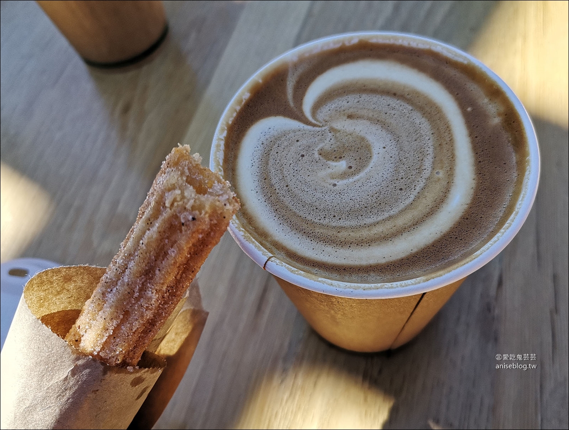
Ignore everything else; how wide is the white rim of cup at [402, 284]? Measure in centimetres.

Measured across, the white rim of cup at [402, 284] comes to 8.7 centimetres.

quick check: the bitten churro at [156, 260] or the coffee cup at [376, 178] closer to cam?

The bitten churro at [156, 260] and the coffee cup at [376, 178] differ in depth, and the closer of them is the bitten churro.

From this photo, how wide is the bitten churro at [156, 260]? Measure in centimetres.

The bitten churro at [156, 260] is roughly 1.9 centimetres across.

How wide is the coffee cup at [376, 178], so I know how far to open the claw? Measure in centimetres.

The real-world width of the coffee cup at [376, 178] is close to 8.8 centimetres.

